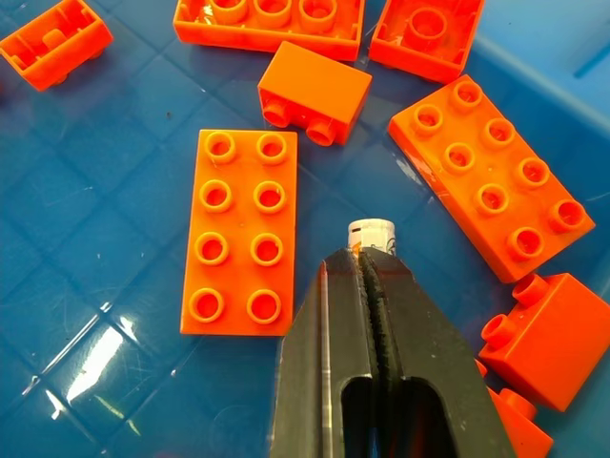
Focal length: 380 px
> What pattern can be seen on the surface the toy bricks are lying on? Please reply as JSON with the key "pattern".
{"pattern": "a grid of crossing diagonal lines"}
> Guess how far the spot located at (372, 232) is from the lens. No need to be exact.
~11 centimetres.
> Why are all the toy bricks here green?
The toy bricks aren't green; they are orange.
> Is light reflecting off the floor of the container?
Yes, there are bright reflections on the floor, especially at the lower left.
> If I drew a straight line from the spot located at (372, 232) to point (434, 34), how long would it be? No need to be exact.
~7 centimetres.
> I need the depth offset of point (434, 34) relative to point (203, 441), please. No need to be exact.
~2 centimetres.
